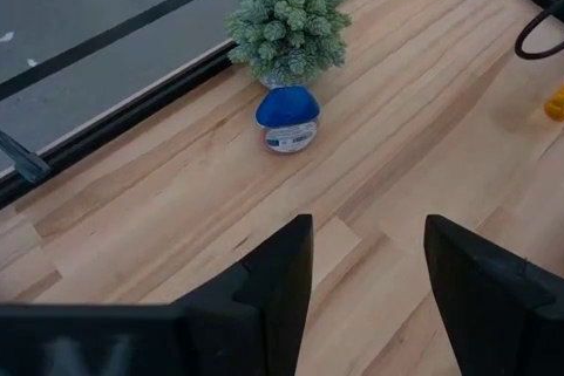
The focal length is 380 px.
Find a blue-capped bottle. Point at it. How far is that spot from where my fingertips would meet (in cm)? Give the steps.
Where the fingertips would meet: at (373, 235), depth ≈ 11.0 cm
Blue-capped bottle: at (286, 114), depth ≈ 40.4 cm
Forward = object depth − fingertip depth = 40.4 − 11.0 = 29.4 cm
Right of the fingertips ≈ -6.5 cm
Down from the fingertips ≈ -7.7 cm
Distance = √(forward² + right² + down²) = √(29.4² + (-6.5)² + (-7.7)²) = 31.1 cm
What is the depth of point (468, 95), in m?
0.555
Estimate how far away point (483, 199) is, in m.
0.485
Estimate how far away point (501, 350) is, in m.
0.068
